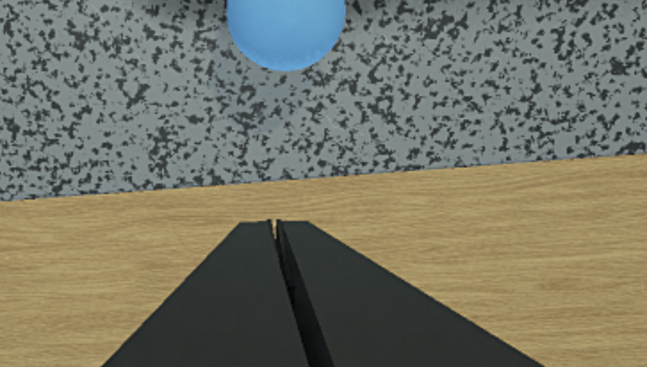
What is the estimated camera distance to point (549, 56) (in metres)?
0.29

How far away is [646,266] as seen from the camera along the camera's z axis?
1.39 meters

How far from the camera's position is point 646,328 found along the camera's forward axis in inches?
57.40

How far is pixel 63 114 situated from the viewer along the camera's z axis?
27.3cm

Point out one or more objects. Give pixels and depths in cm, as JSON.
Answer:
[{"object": "ball", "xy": [286, 9], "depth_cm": 22.5}]
